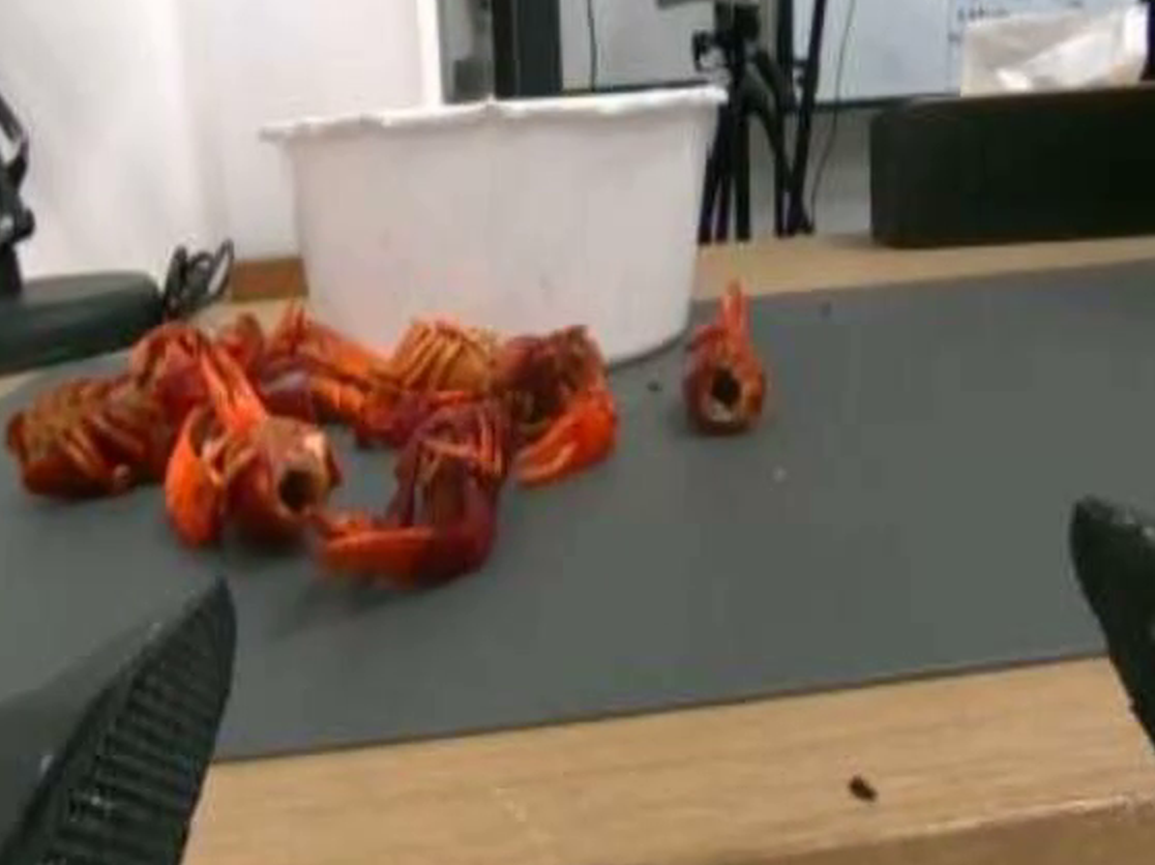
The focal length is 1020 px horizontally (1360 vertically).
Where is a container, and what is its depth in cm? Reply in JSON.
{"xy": [512, 218], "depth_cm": 41.6}
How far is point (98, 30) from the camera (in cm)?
73.0
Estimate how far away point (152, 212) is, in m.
0.76
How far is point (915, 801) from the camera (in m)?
0.18
